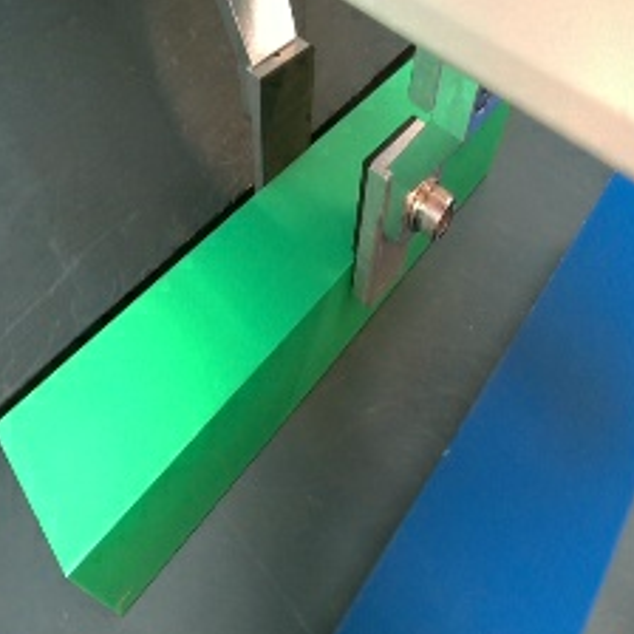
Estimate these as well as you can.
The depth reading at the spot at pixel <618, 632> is 5.0 inches.
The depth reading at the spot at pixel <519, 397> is 4.5 inches.
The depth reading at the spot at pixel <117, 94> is 6.0 inches.
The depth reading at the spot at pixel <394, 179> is 4.2 inches.
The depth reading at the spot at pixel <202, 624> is 4.7 inches.
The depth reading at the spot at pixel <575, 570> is 3.8 inches.
